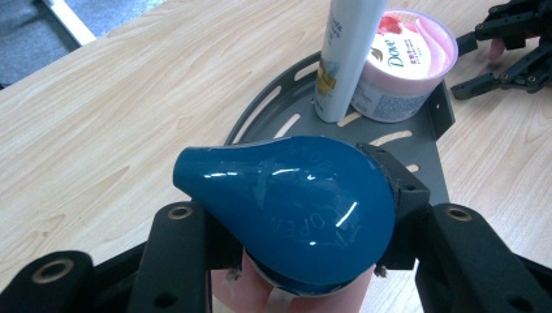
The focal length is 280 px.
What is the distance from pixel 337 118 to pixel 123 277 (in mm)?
268

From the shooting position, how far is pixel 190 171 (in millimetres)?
79

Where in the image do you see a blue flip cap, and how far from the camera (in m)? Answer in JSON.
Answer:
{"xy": [292, 209], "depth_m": 0.070}

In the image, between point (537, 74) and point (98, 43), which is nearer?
point (537, 74)

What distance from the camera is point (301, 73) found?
0.329 meters

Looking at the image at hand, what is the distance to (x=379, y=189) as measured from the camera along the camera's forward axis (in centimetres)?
7.3

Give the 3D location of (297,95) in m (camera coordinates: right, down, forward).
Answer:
(0.025, -0.071, 0.329)

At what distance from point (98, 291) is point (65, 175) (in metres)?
0.287

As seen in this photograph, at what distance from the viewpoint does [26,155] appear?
300 millimetres

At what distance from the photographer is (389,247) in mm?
83

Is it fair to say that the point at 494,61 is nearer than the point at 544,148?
No

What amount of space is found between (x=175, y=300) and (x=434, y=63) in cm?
28.8

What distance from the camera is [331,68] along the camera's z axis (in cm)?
24.7

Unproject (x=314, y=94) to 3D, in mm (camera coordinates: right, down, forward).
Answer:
(45, -73, 331)

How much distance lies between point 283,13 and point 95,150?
0.296 meters

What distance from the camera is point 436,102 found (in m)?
0.298

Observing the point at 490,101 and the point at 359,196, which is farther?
the point at 490,101

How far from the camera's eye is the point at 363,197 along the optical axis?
0.071m
